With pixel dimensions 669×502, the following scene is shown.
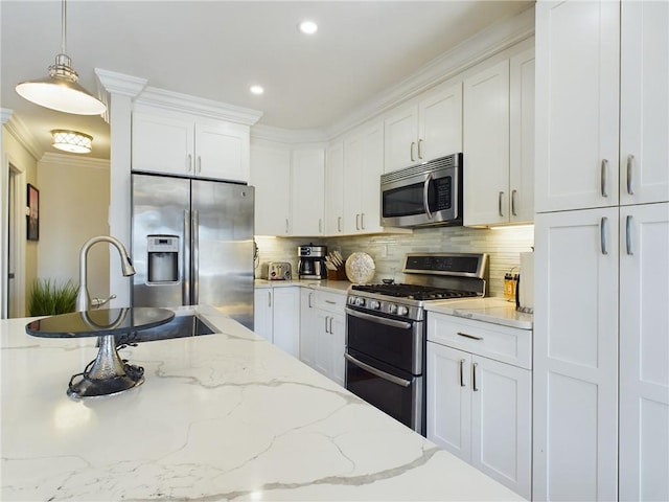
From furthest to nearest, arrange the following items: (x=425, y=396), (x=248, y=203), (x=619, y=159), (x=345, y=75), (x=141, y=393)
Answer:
(x=248, y=203), (x=345, y=75), (x=425, y=396), (x=619, y=159), (x=141, y=393)

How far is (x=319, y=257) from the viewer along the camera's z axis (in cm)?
407

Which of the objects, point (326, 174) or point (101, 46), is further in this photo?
point (326, 174)

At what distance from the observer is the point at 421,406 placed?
83.5 inches

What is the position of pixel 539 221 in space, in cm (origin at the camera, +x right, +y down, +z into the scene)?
(88, -13, 160)

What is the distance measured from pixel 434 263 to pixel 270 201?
6.02 feet

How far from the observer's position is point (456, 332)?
1.95 m

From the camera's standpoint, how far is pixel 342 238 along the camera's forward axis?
13.4 feet

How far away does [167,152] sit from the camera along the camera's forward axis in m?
2.96

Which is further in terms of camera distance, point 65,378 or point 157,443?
point 65,378

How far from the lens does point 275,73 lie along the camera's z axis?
103 inches

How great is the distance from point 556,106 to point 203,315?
5.99 ft

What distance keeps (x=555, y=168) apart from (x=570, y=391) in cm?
90

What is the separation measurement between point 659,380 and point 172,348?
160 cm

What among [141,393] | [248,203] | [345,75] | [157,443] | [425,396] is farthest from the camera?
[248,203]

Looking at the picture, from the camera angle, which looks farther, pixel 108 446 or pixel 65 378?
pixel 65 378

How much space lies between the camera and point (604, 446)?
1354 mm

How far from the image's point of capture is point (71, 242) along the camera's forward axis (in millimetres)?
4867

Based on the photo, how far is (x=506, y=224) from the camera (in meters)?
2.15

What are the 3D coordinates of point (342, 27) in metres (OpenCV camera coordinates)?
(0.04, -1.24, 2.06)

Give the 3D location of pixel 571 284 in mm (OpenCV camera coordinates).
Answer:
(938, 135, 1476)

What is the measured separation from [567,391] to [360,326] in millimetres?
1372

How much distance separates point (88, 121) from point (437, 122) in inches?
128
